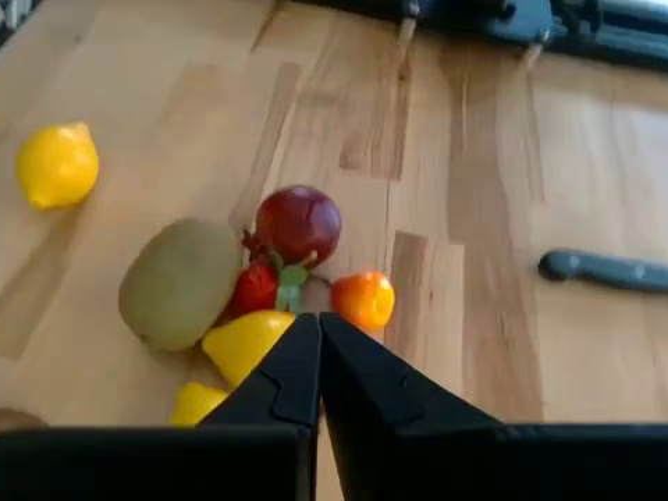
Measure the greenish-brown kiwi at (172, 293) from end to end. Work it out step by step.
True size ≈ 6.7 cm
Opposite edges: (141, 338), (221, 224)
Size in pixels = √((221 - 141)² + (338 - 224)²) = 139 px
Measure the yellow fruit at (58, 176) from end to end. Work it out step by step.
True size ≈ 4.5 cm
Opposite edges: (51, 126), (63, 205)
Size in pixels = √((63 - 51)² + (205 - 126)²) = 80 px
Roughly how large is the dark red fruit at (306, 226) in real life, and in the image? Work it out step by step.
True size ≈ 4.5 cm
Opposite edges: (256, 217), (339, 233)
Size in pixels = √((339 - 256)² + (233 - 217)²) = 85 px
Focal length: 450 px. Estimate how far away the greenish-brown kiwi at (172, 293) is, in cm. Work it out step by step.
Distance from the camera = focal length · true size / size in pixels = 450 · 6.7 / 139 = 21.7 cm
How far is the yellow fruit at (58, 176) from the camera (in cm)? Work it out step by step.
Distance from the camera = focal length · true size / size in pixels = 450 · 4.5 / 80 = 25.3 cm
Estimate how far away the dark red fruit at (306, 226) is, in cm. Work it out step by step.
Distance from the camera = focal length · true size / size in pixels = 450 · 4.5 / 85 = 23.8 cm
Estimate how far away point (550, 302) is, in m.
0.264
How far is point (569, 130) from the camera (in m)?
0.340
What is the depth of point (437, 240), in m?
0.280
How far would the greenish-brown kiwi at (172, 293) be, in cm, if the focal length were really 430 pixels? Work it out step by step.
Distance from the camera = focal length · true size / size in pixels = 430 · 6.7 / 139 = 20.7 cm
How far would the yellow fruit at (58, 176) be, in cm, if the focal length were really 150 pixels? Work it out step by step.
Distance from the camera = focal length · true size / size in pixels = 150 · 4.5 / 80 = 8.4 cm
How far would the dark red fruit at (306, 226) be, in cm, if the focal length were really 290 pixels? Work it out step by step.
Distance from the camera = focal length · true size / size in pixels = 290 · 4.5 / 85 = 15.4 cm
